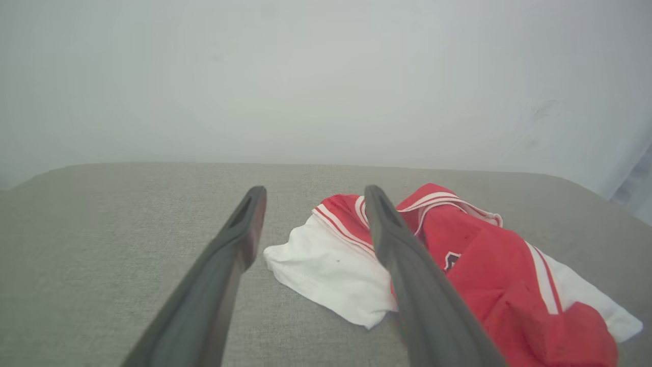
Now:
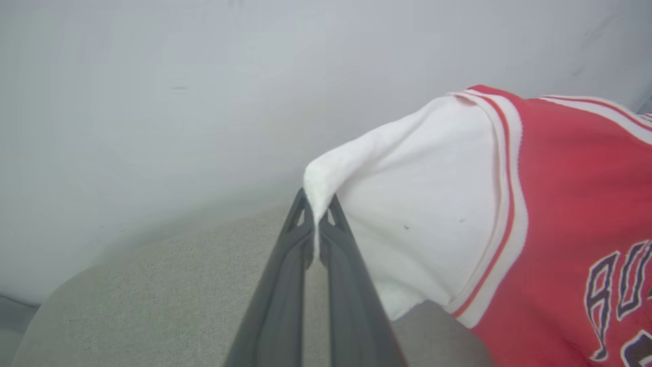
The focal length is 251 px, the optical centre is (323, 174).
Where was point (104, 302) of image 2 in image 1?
[88, 177]
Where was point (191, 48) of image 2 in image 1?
[217, 34]
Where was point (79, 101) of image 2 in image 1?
[129, 51]
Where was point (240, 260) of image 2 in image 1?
[204, 173]
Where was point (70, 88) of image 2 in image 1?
[127, 41]
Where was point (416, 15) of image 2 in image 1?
[373, 47]
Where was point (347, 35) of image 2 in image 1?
[324, 50]
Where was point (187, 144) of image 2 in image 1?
[193, 105]
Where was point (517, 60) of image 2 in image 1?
[454, 98]
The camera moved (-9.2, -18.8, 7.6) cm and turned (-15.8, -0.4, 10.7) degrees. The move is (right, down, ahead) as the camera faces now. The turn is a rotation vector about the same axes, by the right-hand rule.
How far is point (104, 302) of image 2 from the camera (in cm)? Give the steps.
Same point in image 1: (88, 177)
Lens distortion: too large to triangulate
Estimated depth ~ 29.5 cm
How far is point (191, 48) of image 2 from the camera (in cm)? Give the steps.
Same point in image 1: (217, 34)
Lens distortion: small
Corrected for the turn = (217, 34) rotated by (15.8, 0.4, -10.7) degrees = (160, -45)
Disparity in y = -45 - 48 = -93 px
Pixels from centre = -45 - 174 = -219 px
Depth = (focal length * move down - pixels from centre * move ahead) / disparity = (251 * (-18.8) - (-219) * 7.6) / (-93) = (-4718.8 - (-1664.4)) / (-93) = -3054.4 / (-93) = 32.8 cm
